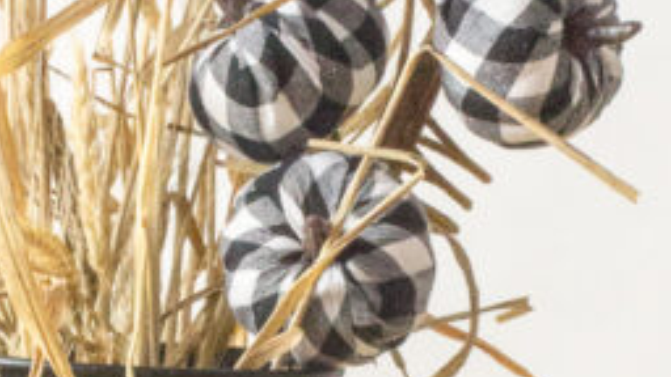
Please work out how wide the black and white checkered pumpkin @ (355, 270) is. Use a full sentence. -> The black and white checkered pumpkin @ (355, 270) is roughly 2.2 inches across.
